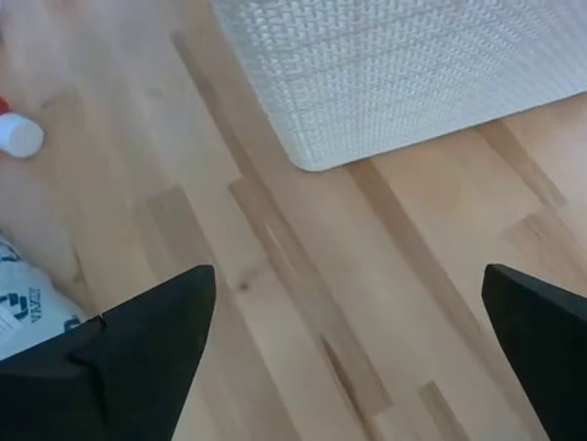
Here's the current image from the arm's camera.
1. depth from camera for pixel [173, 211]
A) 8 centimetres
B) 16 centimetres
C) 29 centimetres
C) 29 centimetres
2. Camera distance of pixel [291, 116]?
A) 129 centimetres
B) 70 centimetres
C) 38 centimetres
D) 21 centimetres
D) 21 centimetres
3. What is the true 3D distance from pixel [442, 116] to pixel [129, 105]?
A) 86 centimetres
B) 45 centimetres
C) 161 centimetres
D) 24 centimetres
D) 24 centimetres
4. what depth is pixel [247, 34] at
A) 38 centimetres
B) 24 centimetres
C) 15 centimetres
C) 15 centimetres
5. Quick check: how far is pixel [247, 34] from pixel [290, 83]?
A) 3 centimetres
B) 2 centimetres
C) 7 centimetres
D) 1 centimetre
A) 3 centimetres
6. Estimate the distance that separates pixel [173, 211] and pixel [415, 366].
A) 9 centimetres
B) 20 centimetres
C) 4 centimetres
B) 20 centimetres
